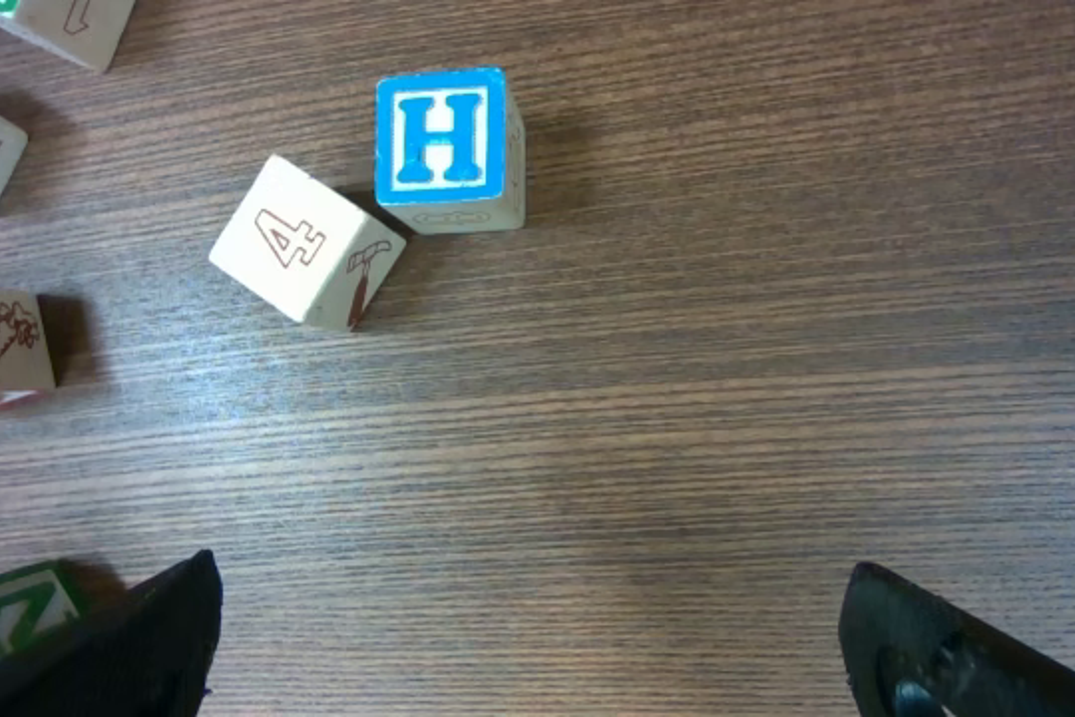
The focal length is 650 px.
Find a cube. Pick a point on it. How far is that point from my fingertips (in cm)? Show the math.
Where the fingertips would meet: at (530, 593), depth ~ 9.5 cm
Cube: at (450, 126), depth ~ 14.6 cm
Ahead = object depth - fingertip depth = 14.6 - 9.5 = 5.1 cm
Right of the fingertips ~ -1.8 cm
Down from the fingertips ~ -8.7 cm
Straight-line distance = sqrt(ahead**2 + right**2 + down**2) = sqrt(5.1**2 + (-1.8)**2 + (-8.7)**2) = 10.2 cm
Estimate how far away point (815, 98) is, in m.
0.165
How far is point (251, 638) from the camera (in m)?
0.180
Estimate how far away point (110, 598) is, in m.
0.187
